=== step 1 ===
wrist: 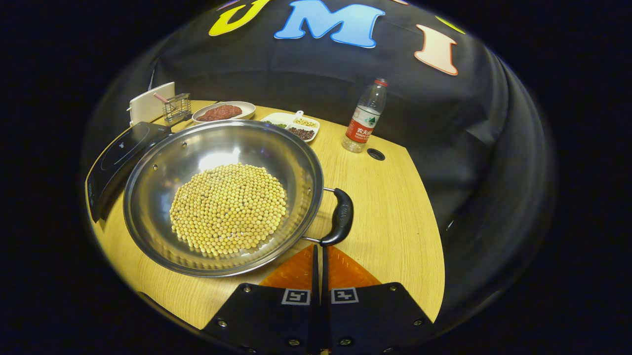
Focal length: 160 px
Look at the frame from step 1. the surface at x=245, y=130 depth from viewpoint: 23.0 centimetres
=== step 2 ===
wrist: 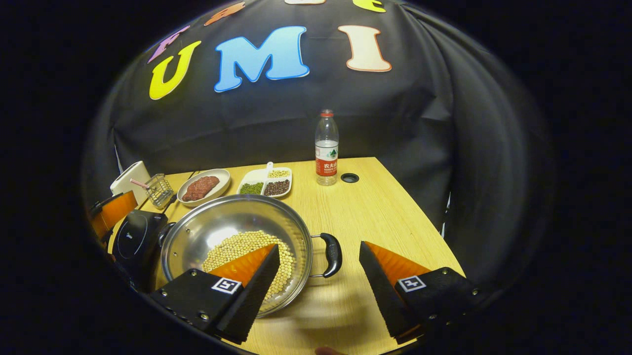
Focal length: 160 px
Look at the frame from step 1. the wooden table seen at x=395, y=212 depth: 26.0 centimetres
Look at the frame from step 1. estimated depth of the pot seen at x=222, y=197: 18.7 centimetres
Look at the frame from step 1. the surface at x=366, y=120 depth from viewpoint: 32.4 centimetres
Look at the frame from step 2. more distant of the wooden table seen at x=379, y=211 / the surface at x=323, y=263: The wooden table seen at x=379, y=211
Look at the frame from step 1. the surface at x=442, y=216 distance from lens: 52.2 centimetres
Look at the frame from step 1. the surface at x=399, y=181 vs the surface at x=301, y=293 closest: The surface at x=301, y=293
